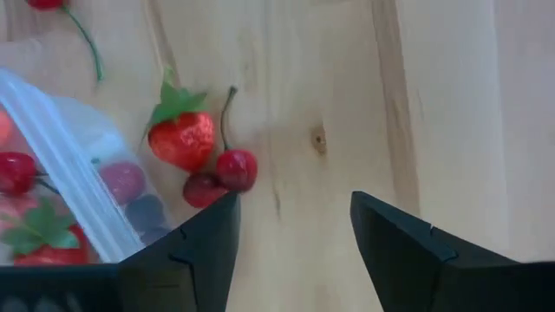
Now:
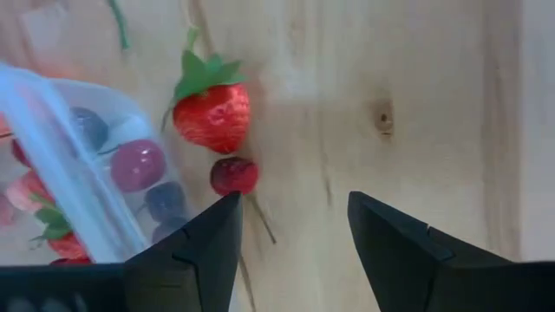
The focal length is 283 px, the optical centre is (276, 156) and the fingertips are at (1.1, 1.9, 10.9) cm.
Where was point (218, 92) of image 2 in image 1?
[188, 117]
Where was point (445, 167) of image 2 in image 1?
[366, 178]
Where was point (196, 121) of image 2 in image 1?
[170, 141]
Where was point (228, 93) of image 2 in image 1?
[197, 118]
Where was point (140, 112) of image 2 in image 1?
[117, 132]
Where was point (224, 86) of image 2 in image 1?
[192, 112]
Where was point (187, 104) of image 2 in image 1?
[162, 127]
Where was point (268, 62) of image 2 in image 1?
[227, 94]
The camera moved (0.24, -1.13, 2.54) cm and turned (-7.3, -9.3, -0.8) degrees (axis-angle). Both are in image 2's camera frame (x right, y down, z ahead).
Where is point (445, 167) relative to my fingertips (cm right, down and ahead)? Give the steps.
Match in image 1: (366, 178)
Lens distortion: small, but there's too little parallax to triangulate reliably
Estimated depth ≈ 11.5 cm
Right of the camera = (x - centre x) * depth / focal length = (445 - 276) * 11.5 / 283 = 6.9 cm
Down from the camera = (y - centre y) * depth / focal length = (167 - 156) * 11.5 / 283 = 0.4 cm
Offset = (right, down, depth) - fingertips = (6.9, 0.4, 11.5) - (1.1, 1.9, 10.9) = (5.8, -1.5, 0.6) cm
Would the fingertips close on that exact spot? no
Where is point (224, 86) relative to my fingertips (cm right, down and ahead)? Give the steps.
Match in image 1: (192, 112)
Lens distortion: small
With the camera's turn undone = (192, 112) rotated by (7.3, 9.3, 0.8) degrees = (239, 75)
Parallax in x = 239 - 224 = 15 px
Pixels from centre = 239 - 276 = -37 px
Depth = (focal length * move right - pixels from centre * move ahead) / parallax = (283 * 0.24 - (-37) * 2.54) / 15 = (67.92 - (-93.98)) / 15 = 161.9 / 15 = 10.8 cm
Right of the camera = (x - centre x) * depth / focal length = (224 - 276) * 10.8 / 283 = -2.0 cm
Down from the camera = (y - centre y) * depth / focal length = (86 - 156) * 10.8 / 283 = -2.7 cm
Offset = (right, down, depth) - fingertips = (-2.0, -2.7, 10.8) - (1.1, 1.9, 10.9) = (-3.1, -4.6, -0.1) cm
Would the fingertips close on that exact spot? no
